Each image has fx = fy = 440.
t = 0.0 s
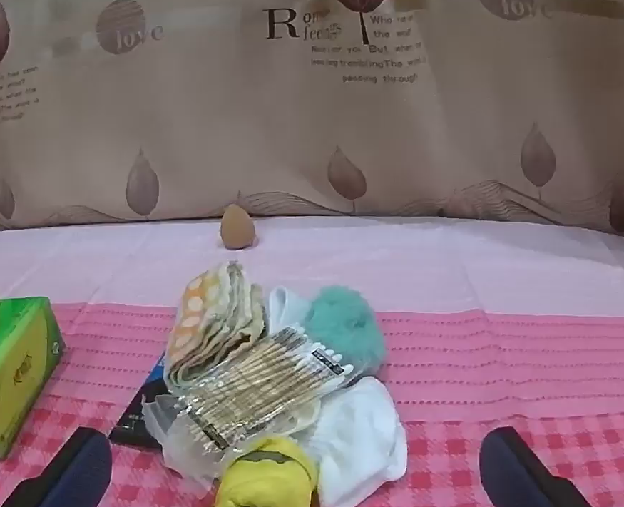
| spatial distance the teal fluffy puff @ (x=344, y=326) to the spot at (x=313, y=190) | 0.299m |
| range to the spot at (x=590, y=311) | 0.388m |
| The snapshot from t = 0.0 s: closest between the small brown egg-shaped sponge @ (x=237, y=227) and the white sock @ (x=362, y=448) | the white sock |
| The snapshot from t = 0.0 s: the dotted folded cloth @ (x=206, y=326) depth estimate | 0.291m |
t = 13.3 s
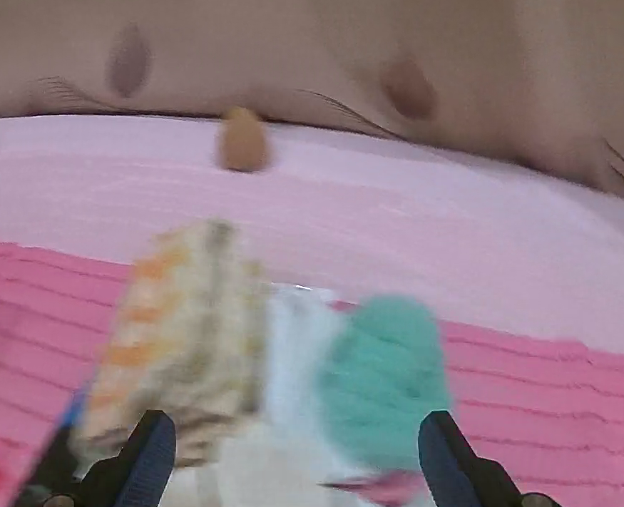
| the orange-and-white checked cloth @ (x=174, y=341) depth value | 0.164m |
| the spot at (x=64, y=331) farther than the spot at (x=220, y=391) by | 0.077m |
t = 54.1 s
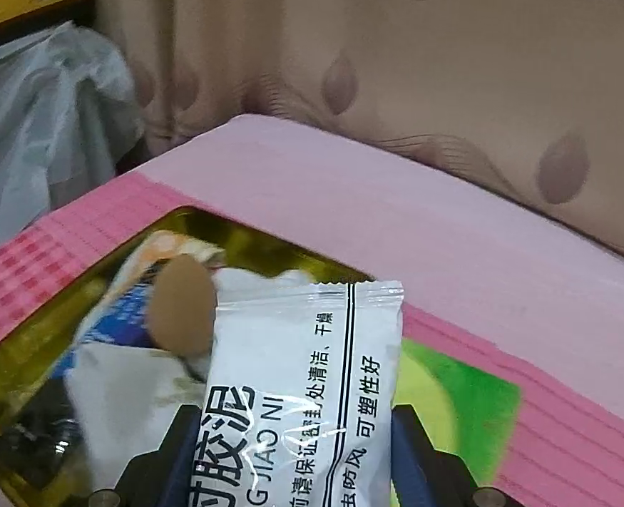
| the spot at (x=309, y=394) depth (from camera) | 0.113m |
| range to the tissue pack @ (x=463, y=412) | 0.185m |
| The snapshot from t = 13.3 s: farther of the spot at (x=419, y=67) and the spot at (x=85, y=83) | the spot at (x=85, y=83) |
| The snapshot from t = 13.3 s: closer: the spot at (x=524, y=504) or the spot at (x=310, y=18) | the spot at (x=524, y=504) |
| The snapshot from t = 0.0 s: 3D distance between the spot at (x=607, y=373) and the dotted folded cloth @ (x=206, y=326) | 0.331m |
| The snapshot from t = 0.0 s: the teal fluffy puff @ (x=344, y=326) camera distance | 0.312m |
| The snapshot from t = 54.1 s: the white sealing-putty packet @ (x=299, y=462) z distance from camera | 0.100m |
